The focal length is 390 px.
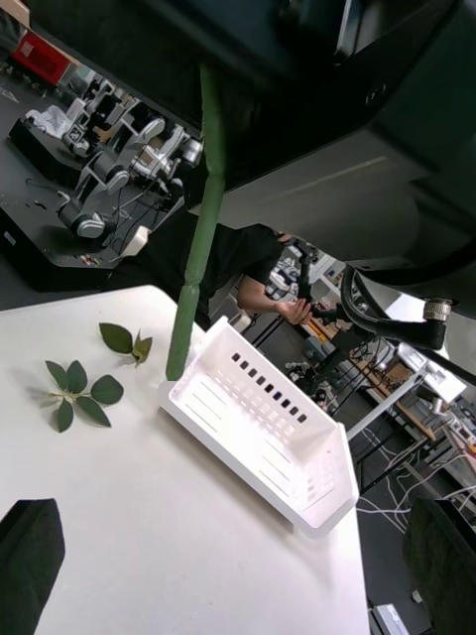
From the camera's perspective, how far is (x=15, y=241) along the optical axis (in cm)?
196.4

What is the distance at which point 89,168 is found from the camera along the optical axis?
2.102 meters

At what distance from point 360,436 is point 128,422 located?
3.714 metres

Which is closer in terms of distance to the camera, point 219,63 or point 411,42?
point 411,42

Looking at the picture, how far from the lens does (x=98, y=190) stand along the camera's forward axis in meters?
2.142

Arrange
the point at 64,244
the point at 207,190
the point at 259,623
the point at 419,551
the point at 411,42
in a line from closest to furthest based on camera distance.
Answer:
the point at 411,42 → the point at 419,551 → the point at 207,190 → the point at 259,623 → the point at 64,244

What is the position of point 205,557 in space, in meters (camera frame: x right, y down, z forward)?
(-0.037, 0.296, 0.476)

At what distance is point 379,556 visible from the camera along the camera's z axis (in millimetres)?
2394

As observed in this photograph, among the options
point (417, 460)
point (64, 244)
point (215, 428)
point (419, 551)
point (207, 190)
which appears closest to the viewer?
point (419, 551)

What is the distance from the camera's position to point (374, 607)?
1842 millimetres

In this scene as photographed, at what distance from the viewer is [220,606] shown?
437 millimetres

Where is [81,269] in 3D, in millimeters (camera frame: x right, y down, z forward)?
(-826, -260, 2081)

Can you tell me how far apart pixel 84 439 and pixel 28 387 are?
9.5cm

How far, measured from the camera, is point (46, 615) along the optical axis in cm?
31.6

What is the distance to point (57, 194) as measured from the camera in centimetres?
310.9

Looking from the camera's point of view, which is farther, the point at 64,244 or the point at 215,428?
the point at 64,244

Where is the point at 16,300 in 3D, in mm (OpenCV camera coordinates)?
(-1026, -83, 1807)

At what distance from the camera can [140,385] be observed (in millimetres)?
653

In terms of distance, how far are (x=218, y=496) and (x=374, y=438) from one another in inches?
154.36

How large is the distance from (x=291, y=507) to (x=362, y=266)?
56.1 cm

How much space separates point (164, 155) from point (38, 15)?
4.711m

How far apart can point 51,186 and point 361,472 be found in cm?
349.6

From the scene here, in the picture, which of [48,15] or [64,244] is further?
[64,244]
